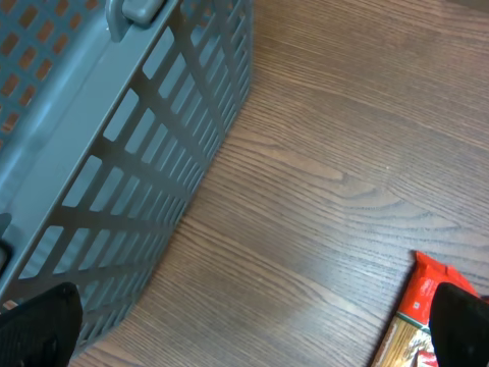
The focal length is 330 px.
Relative to the gripper, the grey basket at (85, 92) is on the left.
